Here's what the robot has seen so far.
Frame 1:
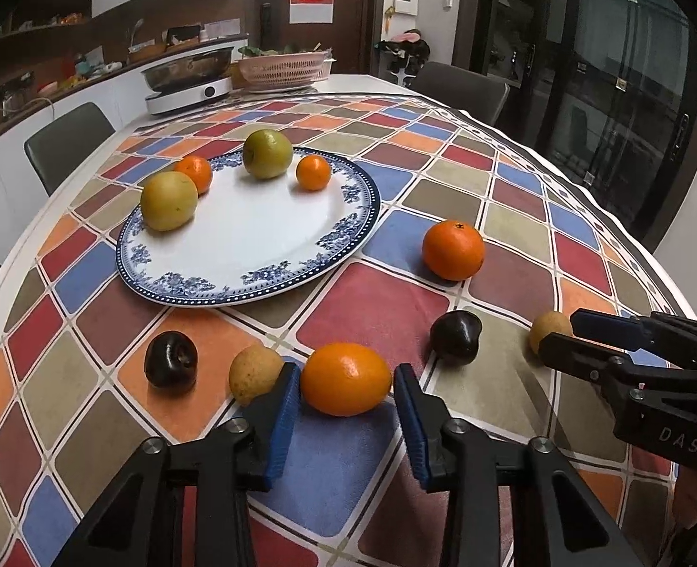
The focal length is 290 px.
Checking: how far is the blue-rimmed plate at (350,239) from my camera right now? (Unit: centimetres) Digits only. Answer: 18.3
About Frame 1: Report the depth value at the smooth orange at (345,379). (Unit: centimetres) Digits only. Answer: 10.7
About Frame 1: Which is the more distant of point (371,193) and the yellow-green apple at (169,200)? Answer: point (371,193)
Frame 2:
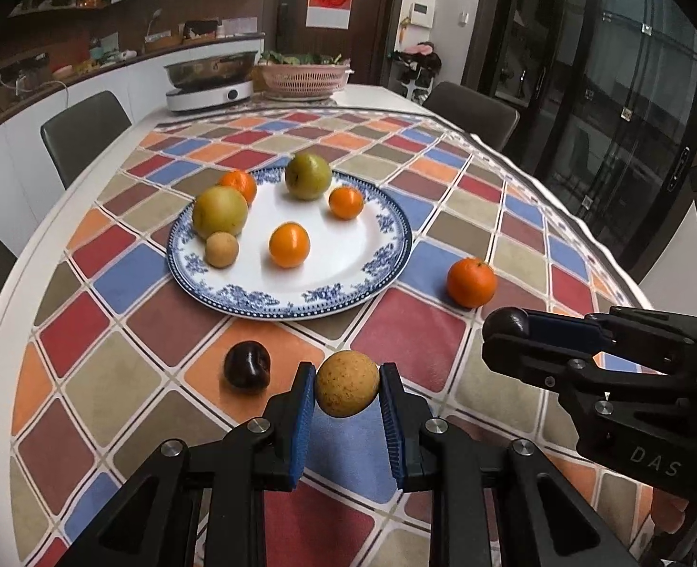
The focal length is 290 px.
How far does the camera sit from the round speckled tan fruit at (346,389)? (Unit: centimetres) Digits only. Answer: 10.4
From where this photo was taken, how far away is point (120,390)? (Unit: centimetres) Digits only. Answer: 13.8
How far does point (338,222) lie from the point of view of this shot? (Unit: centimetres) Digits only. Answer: 27.2
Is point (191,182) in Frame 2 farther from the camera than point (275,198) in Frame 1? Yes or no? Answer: Yes.
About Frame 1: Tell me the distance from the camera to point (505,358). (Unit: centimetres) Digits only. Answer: 14.3
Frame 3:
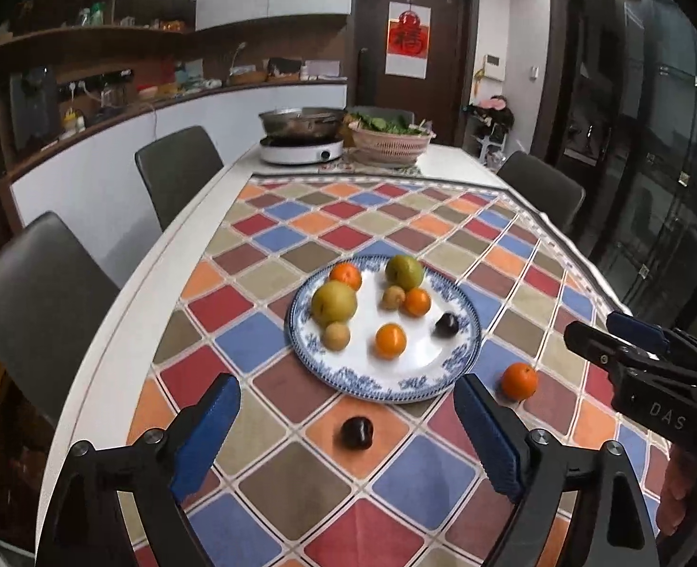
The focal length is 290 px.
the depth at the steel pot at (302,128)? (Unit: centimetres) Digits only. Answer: 69.4
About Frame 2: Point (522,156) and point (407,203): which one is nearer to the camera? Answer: point (407,203)
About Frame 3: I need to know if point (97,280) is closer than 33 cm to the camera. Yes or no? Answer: No.
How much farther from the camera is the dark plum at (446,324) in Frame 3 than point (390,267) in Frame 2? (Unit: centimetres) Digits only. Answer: 8.3
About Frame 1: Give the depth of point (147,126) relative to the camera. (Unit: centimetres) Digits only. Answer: 49.8
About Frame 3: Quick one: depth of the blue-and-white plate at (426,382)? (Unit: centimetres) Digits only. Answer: 25.8
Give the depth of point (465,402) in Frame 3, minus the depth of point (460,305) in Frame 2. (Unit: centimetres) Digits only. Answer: -12.4
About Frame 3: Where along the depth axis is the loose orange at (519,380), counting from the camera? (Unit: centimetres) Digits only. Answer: 23.8
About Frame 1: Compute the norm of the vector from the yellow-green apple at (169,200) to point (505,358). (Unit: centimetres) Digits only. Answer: 24.5
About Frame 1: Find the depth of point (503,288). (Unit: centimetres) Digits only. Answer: 17.9
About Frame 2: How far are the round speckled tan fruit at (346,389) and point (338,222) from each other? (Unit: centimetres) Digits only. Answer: 19.3
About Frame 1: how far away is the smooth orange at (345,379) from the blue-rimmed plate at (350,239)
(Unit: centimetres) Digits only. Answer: 10.0
